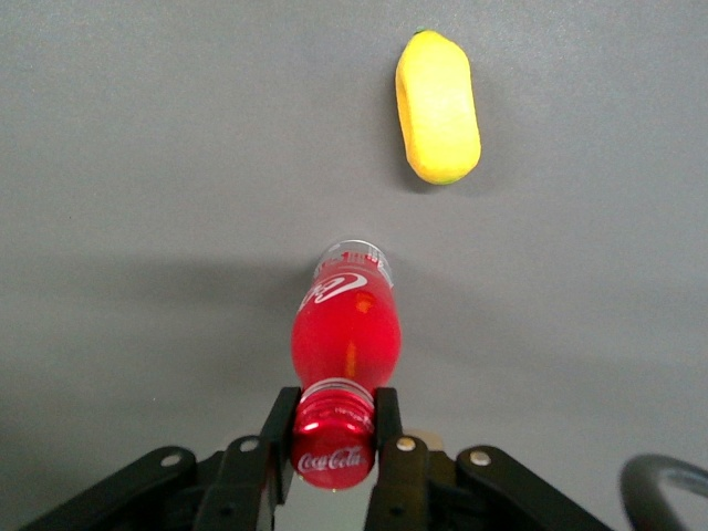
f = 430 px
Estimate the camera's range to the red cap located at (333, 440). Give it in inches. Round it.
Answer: About 5 in.
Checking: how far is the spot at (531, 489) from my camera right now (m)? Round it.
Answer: Looks like 0.09 m.
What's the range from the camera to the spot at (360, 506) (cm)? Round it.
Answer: The camera is 36 cm from the spot at (360, 506).
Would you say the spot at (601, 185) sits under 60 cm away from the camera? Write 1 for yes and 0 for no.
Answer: 1
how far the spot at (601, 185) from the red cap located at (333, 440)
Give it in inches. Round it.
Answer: ~10 in
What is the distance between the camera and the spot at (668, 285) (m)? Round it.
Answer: I'd say 0.31 m.
